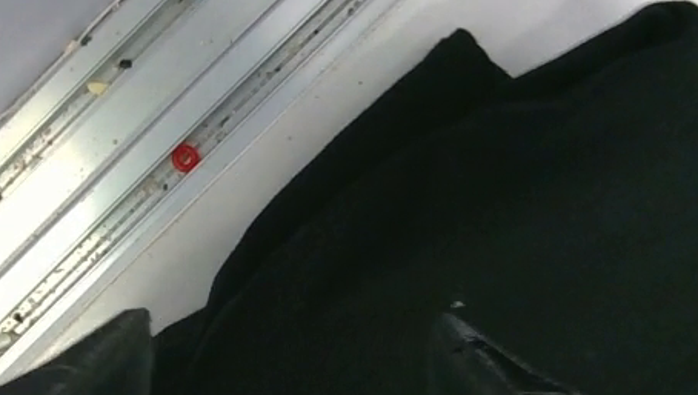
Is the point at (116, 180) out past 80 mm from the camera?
Yes.

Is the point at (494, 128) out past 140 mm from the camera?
Yes.

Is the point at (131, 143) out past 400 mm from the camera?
No.

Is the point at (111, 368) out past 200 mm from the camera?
No.

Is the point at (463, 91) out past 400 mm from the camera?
No.

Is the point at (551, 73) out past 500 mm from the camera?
No.

